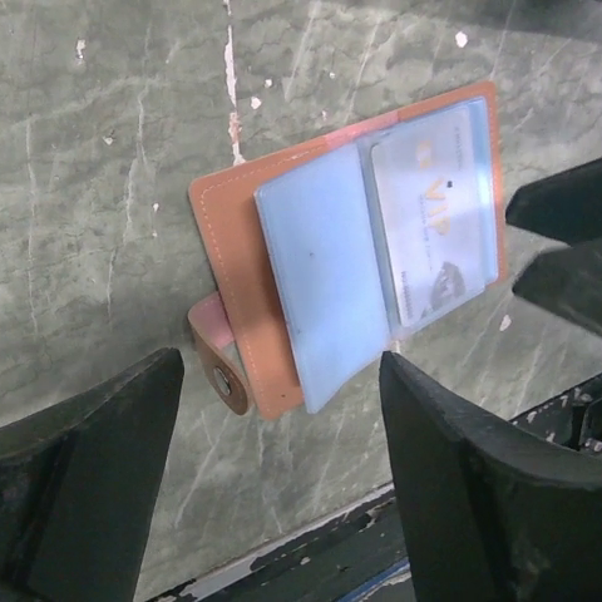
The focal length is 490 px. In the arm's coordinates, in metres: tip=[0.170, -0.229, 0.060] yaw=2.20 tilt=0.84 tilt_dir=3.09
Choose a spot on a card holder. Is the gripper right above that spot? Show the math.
Card holder: at (270, 369)
Spot straight below the gripper: (229, 326)
Error right in the picture ≈ 0.018 m
Error up in the picture ≈ -0.022 m
Picture right, in the arm's axes = (cos(yaw), sin(yaw)) = (cos(2.20), sin(2.20)) = (-0.589, 0.808)
Picture up, in the arm's axes = (-sin(yaw), cos(yaw)) = (-0.808, -0.589)
Move = error right × picture right + error up × picture up = 0.018 × (-0.589, 0.808) + (-0.022) × (-0.808, -0.589) = (0.007, 0.028) m
Goal = tip + move = (0.170, -0.229) + (0.007, 0.028) = (0.177, -0.201) m
Distance to move = √(0.007² + 0.028²) = 0.029 m
Lined up (within 0.02 m)? 0.029 ≥ 0.02, so no
